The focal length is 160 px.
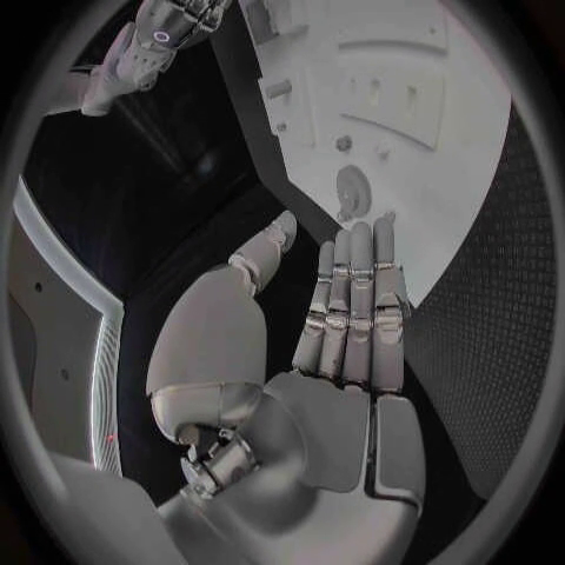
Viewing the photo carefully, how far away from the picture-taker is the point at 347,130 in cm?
15.5

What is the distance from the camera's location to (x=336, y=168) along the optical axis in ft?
0.728

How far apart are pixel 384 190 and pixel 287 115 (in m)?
0.206

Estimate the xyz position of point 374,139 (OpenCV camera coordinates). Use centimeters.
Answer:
(9.8, -12.3, 12.9)

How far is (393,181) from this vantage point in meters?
0.136

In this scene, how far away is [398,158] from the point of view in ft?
0.377

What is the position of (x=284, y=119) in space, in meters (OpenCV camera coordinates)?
(0.002, -0.253, 0.250)

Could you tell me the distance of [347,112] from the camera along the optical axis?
0.136m

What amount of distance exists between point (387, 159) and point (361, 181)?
1.88 inches

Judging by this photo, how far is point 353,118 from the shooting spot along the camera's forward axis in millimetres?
136

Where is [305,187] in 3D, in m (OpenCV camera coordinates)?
(0.055, -0.187, 0.367)

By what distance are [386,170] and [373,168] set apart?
2.0 centimetres

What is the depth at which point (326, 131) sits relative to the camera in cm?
18.9

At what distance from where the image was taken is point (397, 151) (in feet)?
0.367

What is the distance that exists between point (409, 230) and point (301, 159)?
0.251 meters

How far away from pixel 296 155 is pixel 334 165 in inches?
5.34

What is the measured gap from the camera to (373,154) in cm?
14.2
